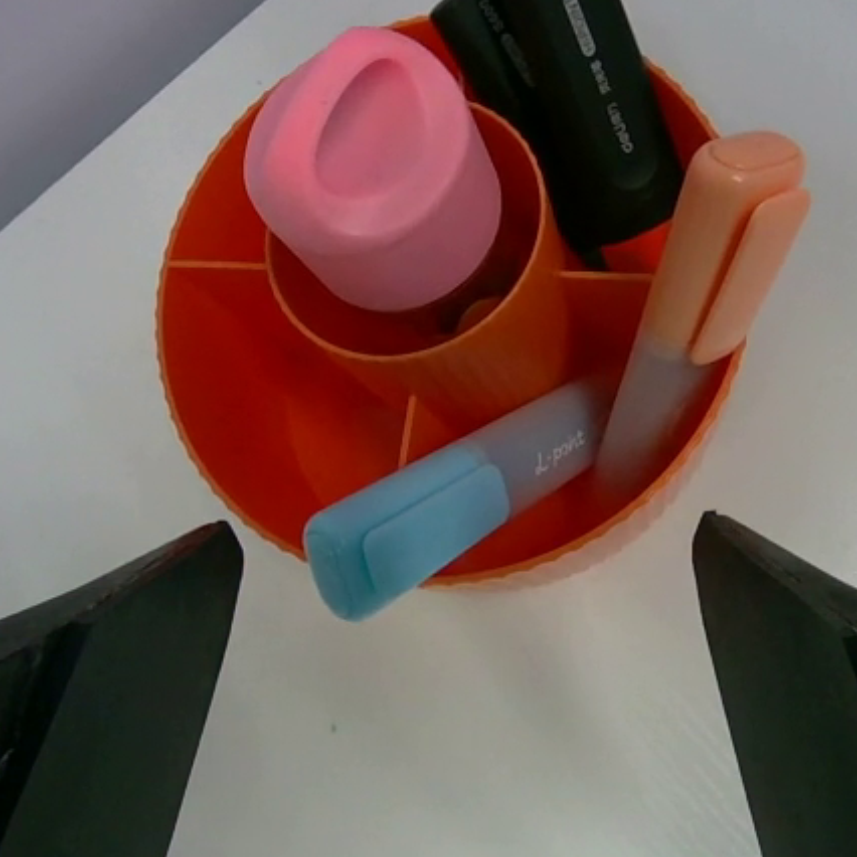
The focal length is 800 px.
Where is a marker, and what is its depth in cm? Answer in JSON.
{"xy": [741, 208], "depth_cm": 13.0}
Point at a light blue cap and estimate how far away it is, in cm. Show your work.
Location: (393, 534)
Edges: (382, 479), (431, 573)
Apparent size = sqrt((431 - 382)^2 + (573 - 479)^2) = 106 px
True size: about 2.2 cm
Depth = focal length * true size / apparent size = 800 * 2.2 / 106 = 16.6 cm
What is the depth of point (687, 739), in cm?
23.9
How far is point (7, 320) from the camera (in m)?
0.33
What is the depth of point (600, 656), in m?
0.25
